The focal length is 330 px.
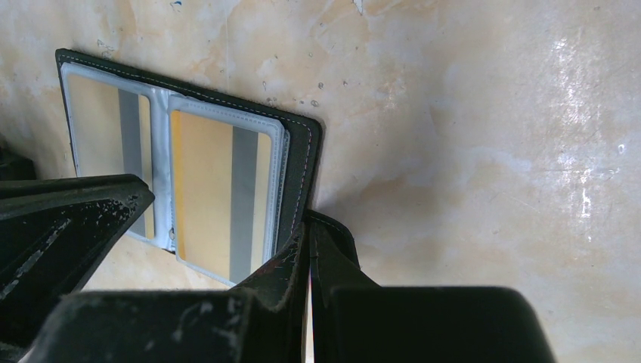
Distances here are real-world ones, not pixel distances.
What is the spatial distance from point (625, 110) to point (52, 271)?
0.22 m

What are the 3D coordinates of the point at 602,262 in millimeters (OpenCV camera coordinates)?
(97, 27, 111)

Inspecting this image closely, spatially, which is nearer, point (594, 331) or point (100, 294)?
point (100, 294)

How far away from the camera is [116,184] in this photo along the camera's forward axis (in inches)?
6.17

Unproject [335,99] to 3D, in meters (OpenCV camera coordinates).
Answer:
(0.006, -0.033, 0.130)

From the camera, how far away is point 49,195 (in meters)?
0.14

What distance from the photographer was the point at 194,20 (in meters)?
0.14

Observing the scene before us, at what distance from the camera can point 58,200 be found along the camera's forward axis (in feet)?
0.44

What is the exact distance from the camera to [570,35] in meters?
0.10

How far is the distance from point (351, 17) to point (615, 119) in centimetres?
9.0

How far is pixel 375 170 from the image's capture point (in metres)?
0.13

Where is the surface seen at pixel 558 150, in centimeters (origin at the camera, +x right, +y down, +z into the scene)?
(7.8, -1.1, 10.5)

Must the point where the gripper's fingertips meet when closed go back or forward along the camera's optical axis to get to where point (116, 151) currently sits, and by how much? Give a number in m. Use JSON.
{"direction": "forward", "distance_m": 0.027}

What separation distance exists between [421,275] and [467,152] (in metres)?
0.06

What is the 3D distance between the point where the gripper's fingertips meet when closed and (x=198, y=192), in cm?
6.0

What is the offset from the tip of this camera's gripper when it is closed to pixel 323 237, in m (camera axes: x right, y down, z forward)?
(0.005, -0.001, -0.028)

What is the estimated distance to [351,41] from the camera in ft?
0.39

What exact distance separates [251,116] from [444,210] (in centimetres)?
8.6

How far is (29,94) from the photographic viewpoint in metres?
0.21

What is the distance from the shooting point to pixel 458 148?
0.12 meters

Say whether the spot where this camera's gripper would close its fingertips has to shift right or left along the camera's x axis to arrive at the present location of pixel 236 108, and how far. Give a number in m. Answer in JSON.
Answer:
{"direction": "left", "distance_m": 0.032}

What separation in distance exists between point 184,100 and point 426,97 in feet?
0.34

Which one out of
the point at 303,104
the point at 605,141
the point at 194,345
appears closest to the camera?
the point at 194,345

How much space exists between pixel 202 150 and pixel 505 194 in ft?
0.41

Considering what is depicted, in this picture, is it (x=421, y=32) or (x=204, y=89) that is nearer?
(x=421, y=32)

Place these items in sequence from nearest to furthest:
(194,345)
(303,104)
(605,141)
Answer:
(194,345)
(605,141)
(303,104)

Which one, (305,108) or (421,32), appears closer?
(421,32)
